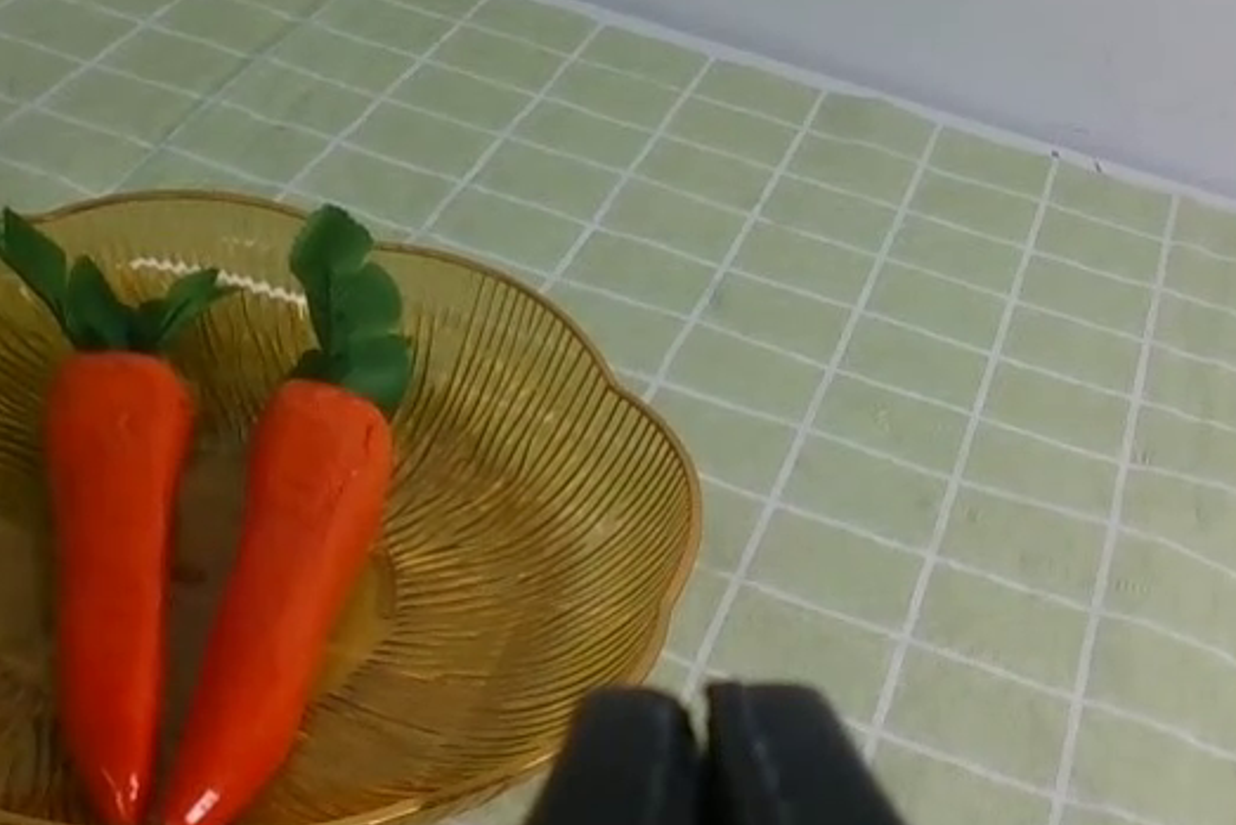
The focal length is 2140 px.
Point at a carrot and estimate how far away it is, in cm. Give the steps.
Pixel: (322, 431)
Edge pixels: (242, 517), (371, 548)
Apparent span = √((371 - 242)² + (548 - 517)²) = 133 px
Actual span ≈ 3.3 cm
Distance from the camera = focal length × actual span / apparent span = 2140 × 3.3 / 133 = 53.1 cm
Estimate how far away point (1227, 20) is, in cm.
82.5
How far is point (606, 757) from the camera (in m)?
0.104
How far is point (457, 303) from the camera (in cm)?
62.6
